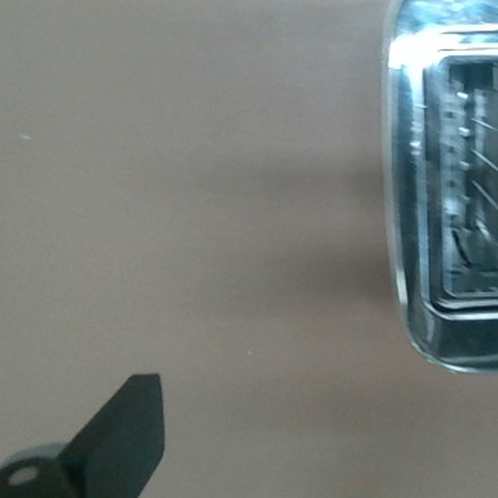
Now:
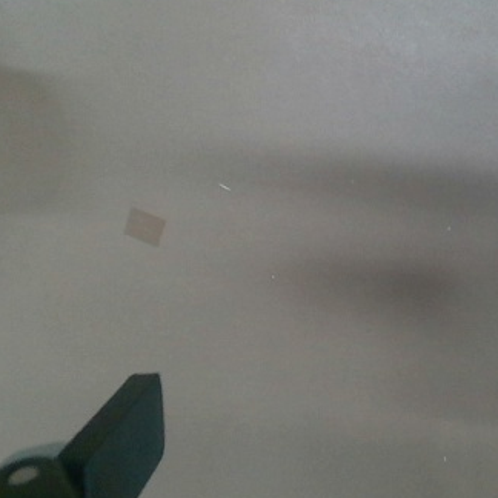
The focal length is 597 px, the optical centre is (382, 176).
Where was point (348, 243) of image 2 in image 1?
[138, 174]
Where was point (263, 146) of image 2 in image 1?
[53, 98]
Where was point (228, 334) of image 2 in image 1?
[48, 265]
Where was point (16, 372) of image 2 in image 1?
out of view
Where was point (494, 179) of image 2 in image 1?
[252, 105]
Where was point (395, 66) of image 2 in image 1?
[155, 17]
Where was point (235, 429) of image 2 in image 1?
[67, 348]
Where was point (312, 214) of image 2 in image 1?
[104, 152]
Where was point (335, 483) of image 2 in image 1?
[160, 385]
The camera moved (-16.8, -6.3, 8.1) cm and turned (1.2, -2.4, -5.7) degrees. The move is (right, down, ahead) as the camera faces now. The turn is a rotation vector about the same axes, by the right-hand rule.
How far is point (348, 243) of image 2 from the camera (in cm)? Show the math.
Same point in image 1: (138, 174)
Lens distortion: small
With the camera's turn undone = (138, 174) rotated by (-1.2, 2.4, 5.7) degrees = (167, 164)
Parallax in x = 167 - 348 = -181 px
Pixels from centre = 167 - 382 = -215 px
Depth = (focal length × move right - pixels from centre × move ahead) / parallax = (597 × (-16.8) - (-215) × 8.1) / (-181) = (-10029.6 - (-1741.5)) / (-181) = -8288.1 / (-181) = 45.8 cm
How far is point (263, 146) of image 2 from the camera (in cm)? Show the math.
Same point in image 1: (53, 98)
Lens distortion: small
With the camera's turn undone = (53, 98) rotated by (-1.2, 2.4, 5.7) degrees = (94, 82)
Parallax in x = 94 - 263 = -169 px
Pixels from centre = 94 - 382 = -288 px
Depth = (focal length × move right - pixels from centre × move ahead) / parallax = (597 × (-16.8) - (-288) × 8.1) / (-169) = (-10029.6 - (-2332.8)) / (-169) = -7696.8 / (-169) = 45.5 cm
